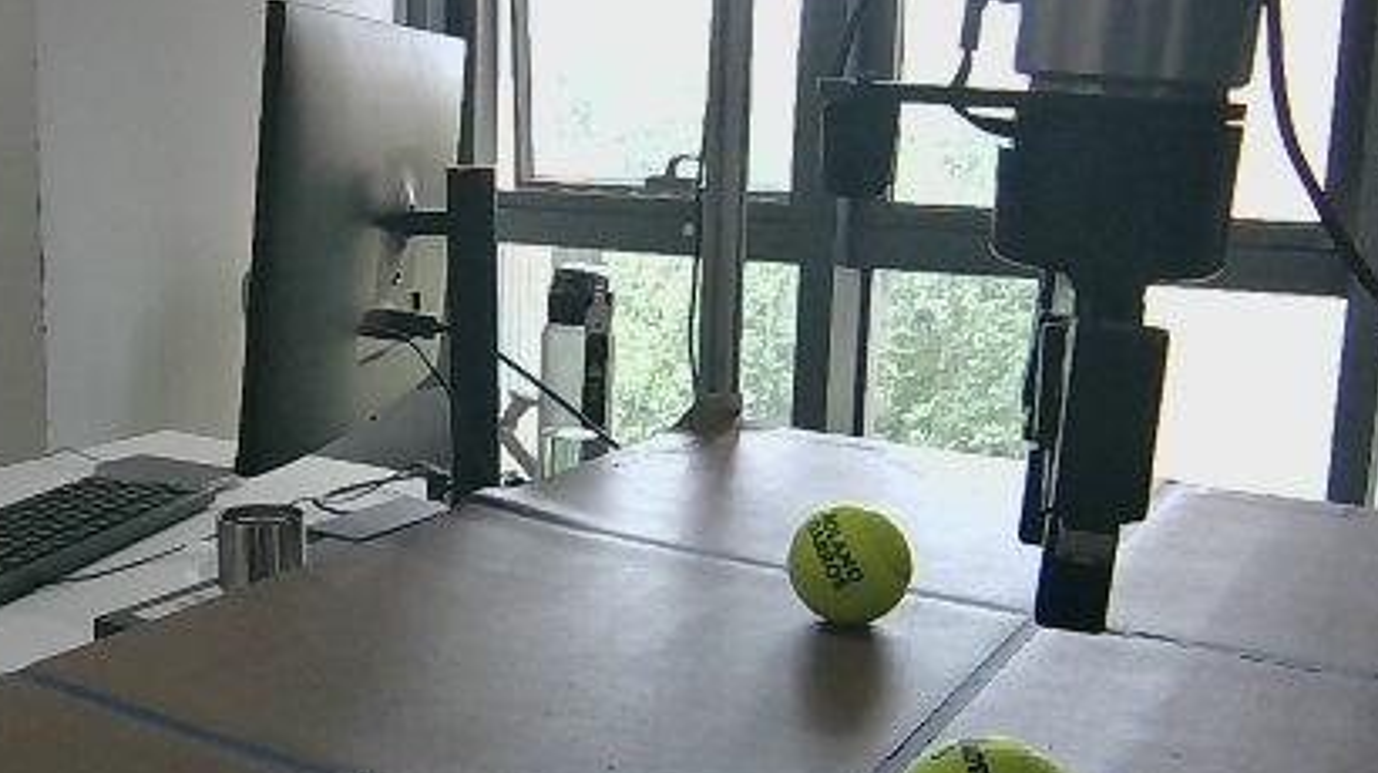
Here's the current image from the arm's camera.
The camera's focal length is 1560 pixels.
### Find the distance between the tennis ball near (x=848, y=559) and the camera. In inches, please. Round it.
The depth is 34 in.

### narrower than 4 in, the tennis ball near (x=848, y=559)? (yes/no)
Yes

